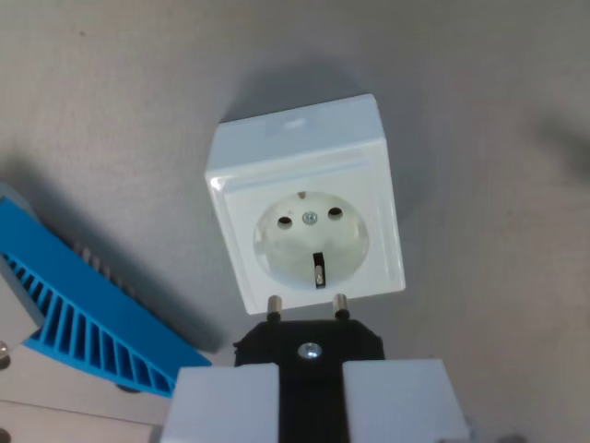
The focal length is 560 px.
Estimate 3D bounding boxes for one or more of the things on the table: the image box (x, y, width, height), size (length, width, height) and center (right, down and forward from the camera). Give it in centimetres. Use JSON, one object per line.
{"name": "white power socket", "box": [206, 95, 199, 219], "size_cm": [5.9, 5.9, 5.1], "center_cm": [0.5, -0.8, 21.2]}

